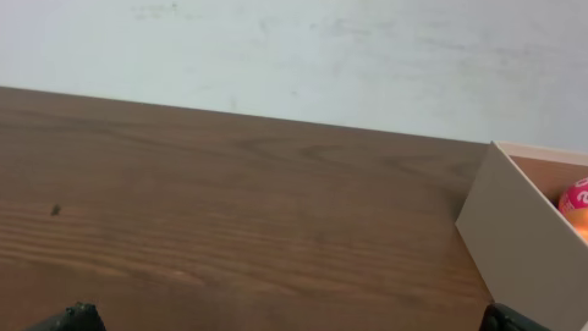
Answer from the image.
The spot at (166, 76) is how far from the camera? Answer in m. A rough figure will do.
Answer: Roughly 0.59 meters
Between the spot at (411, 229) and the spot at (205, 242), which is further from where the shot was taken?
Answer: The spot at (411, 229)
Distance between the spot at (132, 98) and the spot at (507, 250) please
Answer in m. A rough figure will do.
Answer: Roughly 0.53 meters
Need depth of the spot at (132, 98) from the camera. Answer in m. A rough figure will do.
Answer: Roughly 0.60 meters
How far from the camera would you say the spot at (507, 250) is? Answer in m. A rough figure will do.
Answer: Roughly 0.32 meters
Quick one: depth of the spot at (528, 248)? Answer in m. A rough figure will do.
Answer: Roughly 0.30 meters
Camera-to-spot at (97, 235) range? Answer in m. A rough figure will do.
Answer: Roughly 0.34 meters
